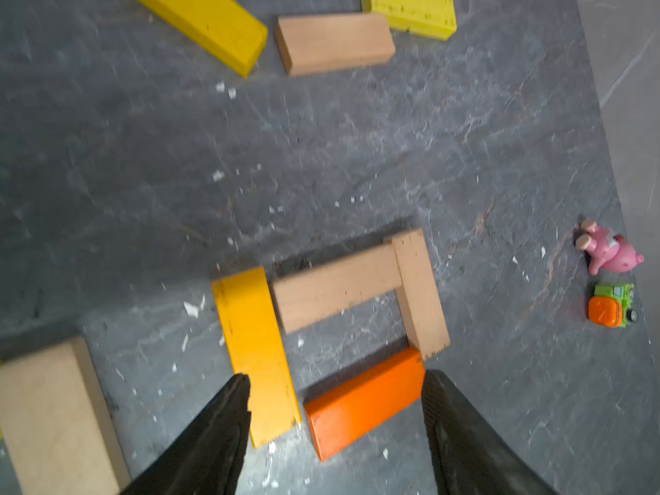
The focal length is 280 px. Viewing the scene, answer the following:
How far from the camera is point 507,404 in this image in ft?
0.84

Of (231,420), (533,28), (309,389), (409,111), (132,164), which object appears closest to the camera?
(231,420)

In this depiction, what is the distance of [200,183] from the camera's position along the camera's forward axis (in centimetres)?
16.7

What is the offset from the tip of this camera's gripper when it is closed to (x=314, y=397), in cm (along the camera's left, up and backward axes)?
(1.3, -4.5, -8.9)

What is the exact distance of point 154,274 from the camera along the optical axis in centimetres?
15.6

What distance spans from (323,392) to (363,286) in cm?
7.1

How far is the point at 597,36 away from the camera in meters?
0.38

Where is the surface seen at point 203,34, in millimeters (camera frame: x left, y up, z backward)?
(74, 117, -160)

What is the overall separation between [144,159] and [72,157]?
0.103ft

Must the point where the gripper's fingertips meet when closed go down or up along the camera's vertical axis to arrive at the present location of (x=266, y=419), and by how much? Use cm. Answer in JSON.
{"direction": "down", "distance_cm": 4.3}

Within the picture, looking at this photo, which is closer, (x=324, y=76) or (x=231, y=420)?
(x=231, y=420)

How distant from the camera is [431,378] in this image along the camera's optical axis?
89 millimetres

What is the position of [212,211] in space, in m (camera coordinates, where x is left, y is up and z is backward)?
(0.071, 0.021, -0.168)

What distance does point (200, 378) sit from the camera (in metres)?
0.16

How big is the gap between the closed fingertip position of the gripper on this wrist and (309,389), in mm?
98

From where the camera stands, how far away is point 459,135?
250 mm

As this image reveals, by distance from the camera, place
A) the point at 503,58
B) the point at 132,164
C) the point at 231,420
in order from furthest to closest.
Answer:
the point at 503,58
the point at 132,164
the point at 231,420

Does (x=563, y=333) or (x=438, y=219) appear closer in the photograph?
(x=438, y=219)

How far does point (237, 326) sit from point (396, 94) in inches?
8.06

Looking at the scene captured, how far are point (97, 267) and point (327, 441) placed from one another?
159mm

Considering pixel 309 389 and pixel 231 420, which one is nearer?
pixel 231 420

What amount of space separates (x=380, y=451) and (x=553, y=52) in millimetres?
442

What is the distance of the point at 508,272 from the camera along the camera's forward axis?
10.46 inches

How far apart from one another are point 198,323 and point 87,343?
5.0 centimetres

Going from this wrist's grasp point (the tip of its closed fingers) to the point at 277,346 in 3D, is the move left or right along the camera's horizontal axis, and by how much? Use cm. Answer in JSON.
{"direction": "left", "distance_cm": 3.3}

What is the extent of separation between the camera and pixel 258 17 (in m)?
0.18

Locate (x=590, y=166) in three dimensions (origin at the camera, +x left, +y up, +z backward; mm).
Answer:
(-326, 95, -334)
